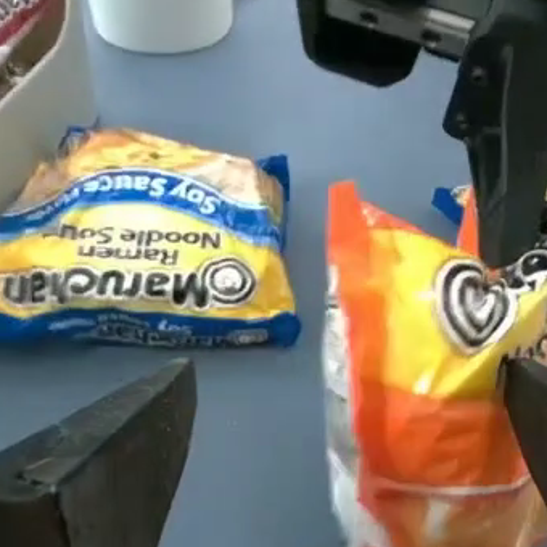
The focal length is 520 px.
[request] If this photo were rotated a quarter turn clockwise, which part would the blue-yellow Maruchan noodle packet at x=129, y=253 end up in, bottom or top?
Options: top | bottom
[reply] top
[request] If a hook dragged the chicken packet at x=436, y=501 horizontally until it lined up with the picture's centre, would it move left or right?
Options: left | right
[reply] left
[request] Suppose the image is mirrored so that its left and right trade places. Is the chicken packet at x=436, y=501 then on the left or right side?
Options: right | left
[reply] left
